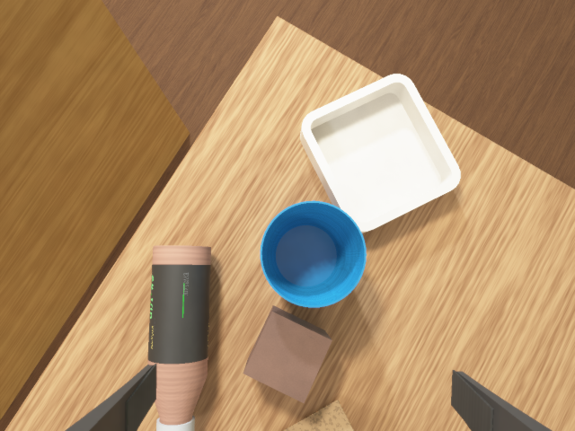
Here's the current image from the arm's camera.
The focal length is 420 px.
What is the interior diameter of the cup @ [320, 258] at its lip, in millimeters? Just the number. 74
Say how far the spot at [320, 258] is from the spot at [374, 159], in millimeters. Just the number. 105
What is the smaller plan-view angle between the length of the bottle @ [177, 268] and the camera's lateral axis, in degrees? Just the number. 89
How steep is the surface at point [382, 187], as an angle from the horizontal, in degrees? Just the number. 0
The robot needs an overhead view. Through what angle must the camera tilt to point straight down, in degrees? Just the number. 7
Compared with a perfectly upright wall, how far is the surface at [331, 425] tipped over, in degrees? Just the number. 55
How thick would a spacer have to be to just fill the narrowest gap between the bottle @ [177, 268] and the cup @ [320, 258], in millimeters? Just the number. 49
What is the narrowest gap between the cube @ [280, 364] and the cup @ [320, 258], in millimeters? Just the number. 16
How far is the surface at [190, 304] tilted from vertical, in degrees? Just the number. 59
